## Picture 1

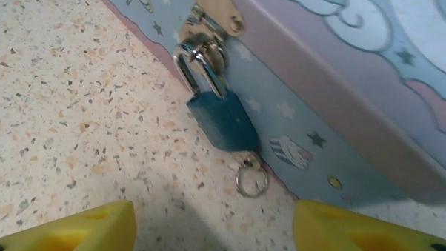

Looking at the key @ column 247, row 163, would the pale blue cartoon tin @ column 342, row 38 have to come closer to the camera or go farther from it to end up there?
farther
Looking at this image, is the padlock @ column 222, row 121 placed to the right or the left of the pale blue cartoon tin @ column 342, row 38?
left
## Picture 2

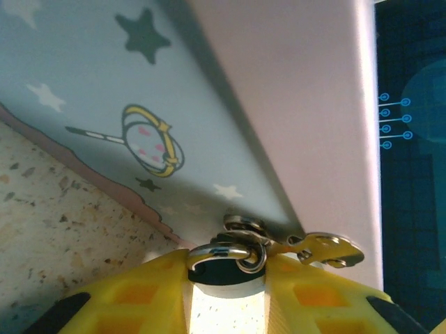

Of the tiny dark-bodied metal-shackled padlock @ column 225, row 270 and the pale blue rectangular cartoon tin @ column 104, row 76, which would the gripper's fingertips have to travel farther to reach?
pale blue rectangular cartoon tin
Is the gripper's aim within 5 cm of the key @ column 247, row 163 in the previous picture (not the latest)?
yes
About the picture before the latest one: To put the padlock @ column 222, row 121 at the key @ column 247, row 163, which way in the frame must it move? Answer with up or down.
down
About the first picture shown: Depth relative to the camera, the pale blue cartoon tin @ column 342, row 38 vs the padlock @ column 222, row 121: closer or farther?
closer
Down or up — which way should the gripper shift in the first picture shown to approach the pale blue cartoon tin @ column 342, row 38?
up
